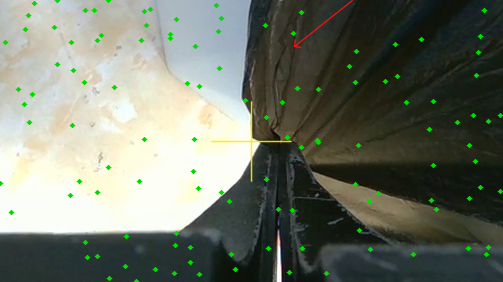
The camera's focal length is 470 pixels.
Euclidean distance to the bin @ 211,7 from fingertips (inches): 4.5
